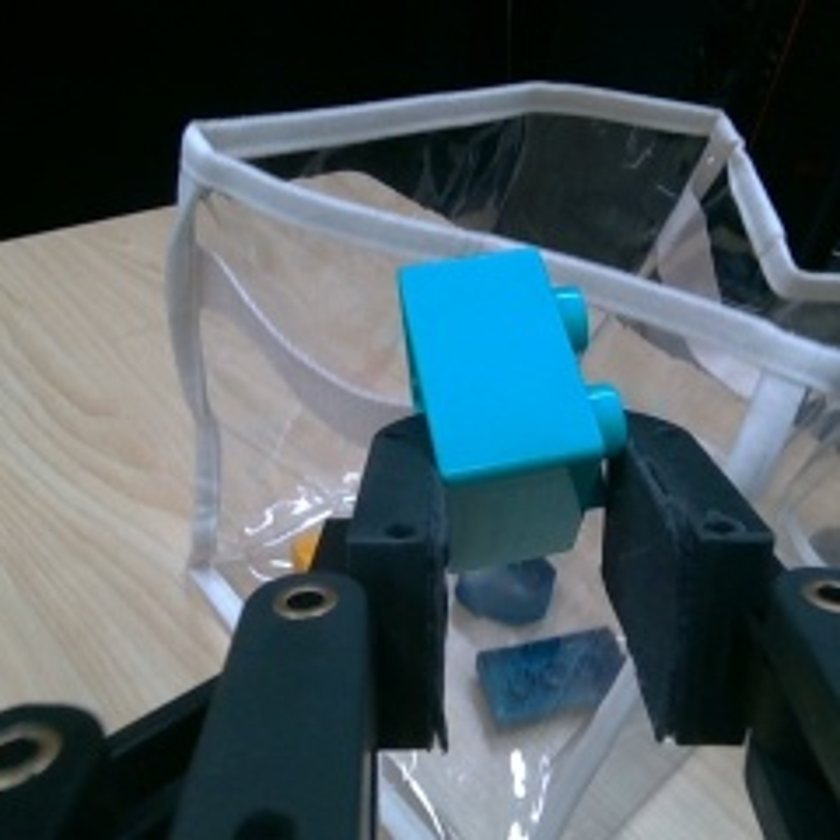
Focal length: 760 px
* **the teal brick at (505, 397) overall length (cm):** 4.4
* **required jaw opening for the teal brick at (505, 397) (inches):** 0.8
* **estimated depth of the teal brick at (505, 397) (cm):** 9.3
